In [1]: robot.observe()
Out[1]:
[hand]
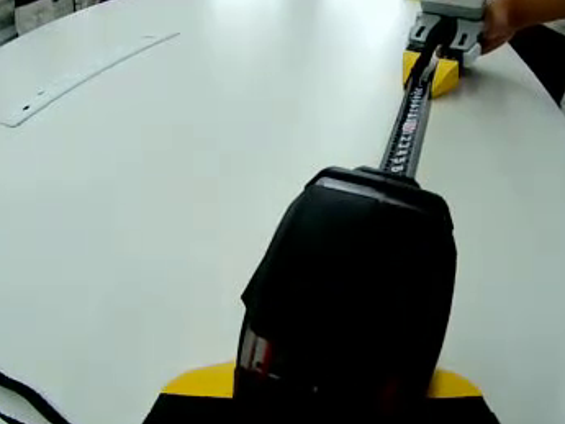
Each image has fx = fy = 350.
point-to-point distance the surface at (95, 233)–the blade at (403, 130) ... 22.5 cm.
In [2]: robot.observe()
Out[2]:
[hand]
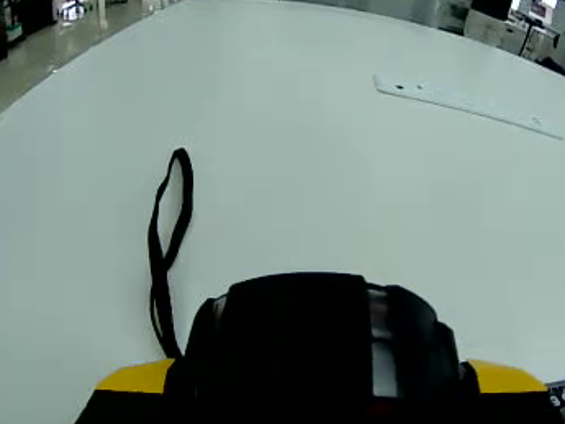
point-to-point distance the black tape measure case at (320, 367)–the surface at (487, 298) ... 15.9 cm.
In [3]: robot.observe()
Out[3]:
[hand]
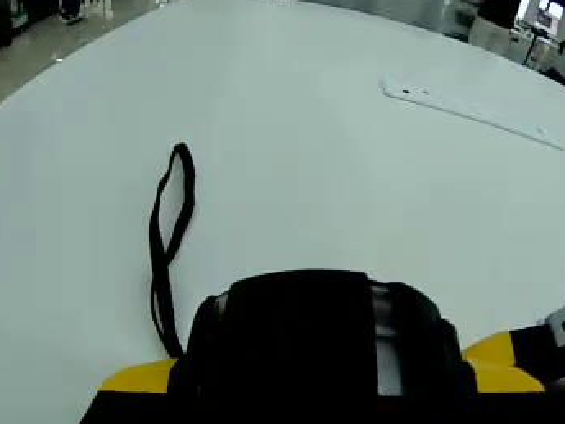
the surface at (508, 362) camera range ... 12.2 cm.
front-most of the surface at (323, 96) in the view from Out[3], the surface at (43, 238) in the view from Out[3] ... The surface at (43, 238) in the view from Out[3].
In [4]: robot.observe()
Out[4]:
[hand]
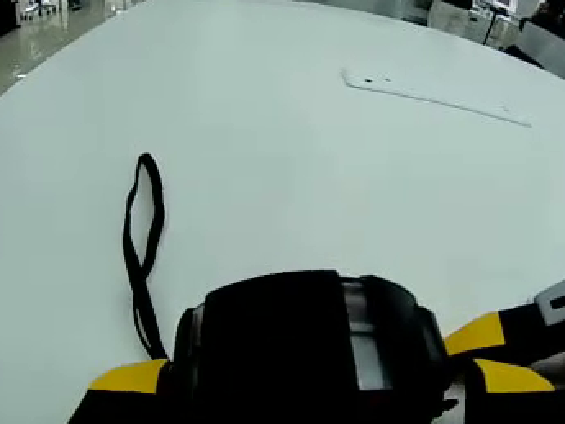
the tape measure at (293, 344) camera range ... 7.3 cm.
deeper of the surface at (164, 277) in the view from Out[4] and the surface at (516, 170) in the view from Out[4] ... The surface at (516, 170) in the view from Out[4].
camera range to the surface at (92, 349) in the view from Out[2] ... 14.2 cm.
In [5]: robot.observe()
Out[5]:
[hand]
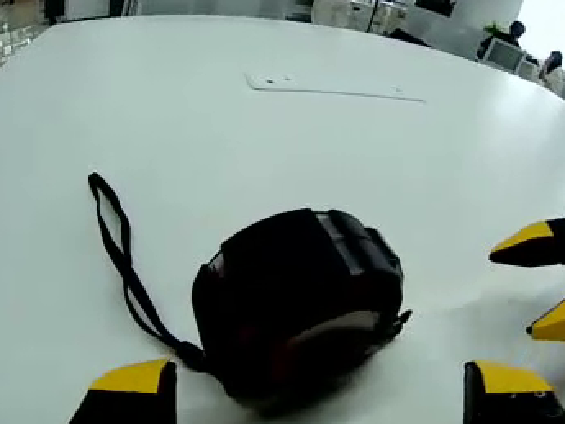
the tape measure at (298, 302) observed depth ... 10.7 cm.
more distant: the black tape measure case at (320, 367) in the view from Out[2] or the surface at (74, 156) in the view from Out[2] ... The surface at (74, 156) in the view from Out[2].
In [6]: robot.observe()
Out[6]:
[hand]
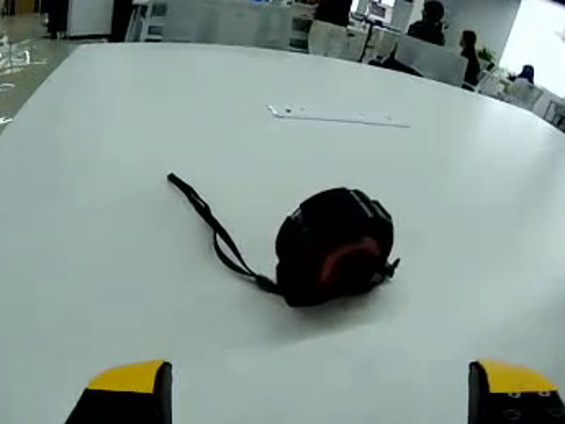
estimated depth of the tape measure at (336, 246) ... 22.1 cm.
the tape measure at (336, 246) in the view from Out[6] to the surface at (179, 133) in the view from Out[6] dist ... 32.1 cm.
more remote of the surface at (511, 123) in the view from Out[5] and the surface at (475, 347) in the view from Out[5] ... The surface at (511, 123) in the view from Out[5].
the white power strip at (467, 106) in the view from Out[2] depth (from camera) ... 39.2 cm.
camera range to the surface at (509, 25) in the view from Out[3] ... 208.4 cm.
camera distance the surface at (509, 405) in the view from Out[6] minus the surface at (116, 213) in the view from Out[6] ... -23.6 cm.
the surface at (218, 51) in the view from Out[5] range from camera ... 56.2 cm.
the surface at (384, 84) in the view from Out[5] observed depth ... 56.4 cm.
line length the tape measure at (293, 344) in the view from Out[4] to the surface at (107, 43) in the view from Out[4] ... 56.3 cm.
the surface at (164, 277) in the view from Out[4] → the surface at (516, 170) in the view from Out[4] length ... 34.4 cm.
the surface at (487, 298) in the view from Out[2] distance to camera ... 17.7 cm.
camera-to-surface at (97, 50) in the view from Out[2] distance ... 45.7 cm.
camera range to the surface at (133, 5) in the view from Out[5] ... 259.3 cm.
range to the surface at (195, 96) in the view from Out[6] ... 58.5 cm.
